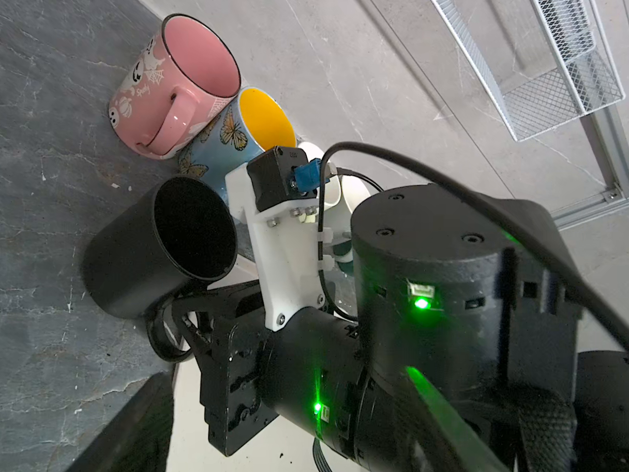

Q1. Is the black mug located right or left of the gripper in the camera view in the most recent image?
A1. left

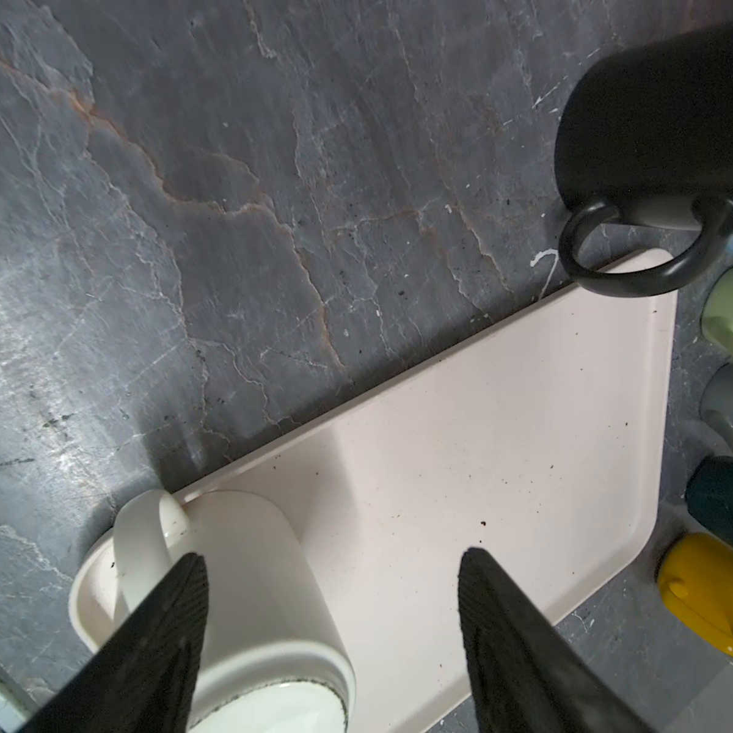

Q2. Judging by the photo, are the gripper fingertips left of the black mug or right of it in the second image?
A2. left

